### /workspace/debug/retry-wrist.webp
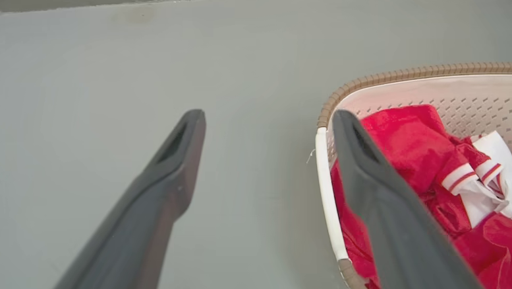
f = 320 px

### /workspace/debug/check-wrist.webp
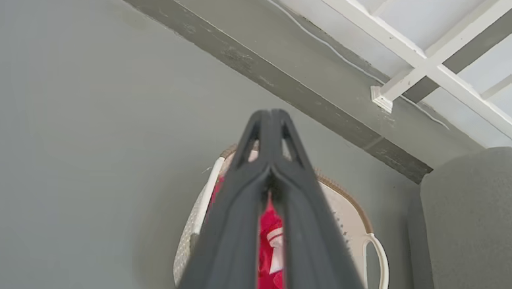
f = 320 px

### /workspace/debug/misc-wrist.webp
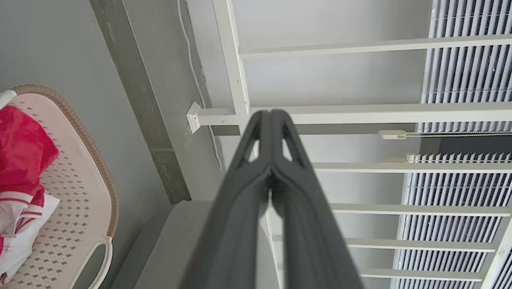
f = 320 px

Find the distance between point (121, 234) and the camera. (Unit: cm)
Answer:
Roughly 78.6 centimeters
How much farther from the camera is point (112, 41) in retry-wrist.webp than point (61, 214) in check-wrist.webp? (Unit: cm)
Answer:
12.2 centimeters
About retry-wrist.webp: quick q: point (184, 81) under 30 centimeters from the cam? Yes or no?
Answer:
No
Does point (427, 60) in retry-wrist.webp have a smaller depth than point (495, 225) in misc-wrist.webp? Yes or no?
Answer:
Yes
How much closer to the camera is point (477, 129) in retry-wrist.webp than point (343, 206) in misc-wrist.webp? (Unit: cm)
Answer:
75.7 centimeters
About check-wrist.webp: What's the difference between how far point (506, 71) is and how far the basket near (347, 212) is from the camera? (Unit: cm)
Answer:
Roughly 42.4 centimeters
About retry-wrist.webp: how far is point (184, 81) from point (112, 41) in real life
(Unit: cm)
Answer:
Roughly 17.9 centimeters
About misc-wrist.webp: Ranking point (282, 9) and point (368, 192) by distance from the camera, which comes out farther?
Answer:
Point (368, 192)
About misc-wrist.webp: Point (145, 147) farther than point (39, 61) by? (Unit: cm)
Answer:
Roughly 34.4 centimeters
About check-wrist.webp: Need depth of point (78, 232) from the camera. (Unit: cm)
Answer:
Roughly 46.2 centimeters
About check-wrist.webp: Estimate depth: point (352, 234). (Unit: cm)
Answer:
Roughly 56.5 centimeters
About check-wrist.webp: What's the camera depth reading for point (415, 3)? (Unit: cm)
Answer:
Roughly 80.7 centimeters
